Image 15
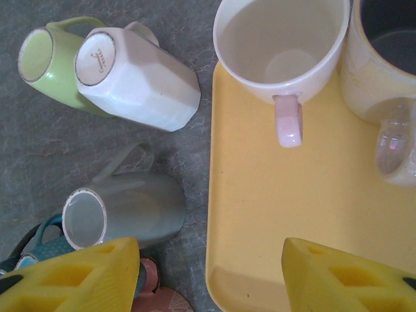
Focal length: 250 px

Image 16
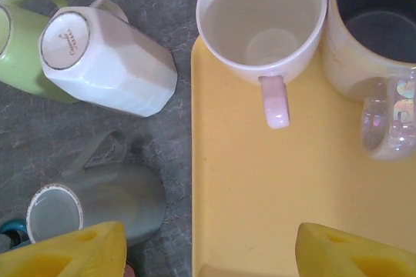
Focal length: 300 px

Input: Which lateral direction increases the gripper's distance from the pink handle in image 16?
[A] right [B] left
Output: B
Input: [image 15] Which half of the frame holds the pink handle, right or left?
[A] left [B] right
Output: B
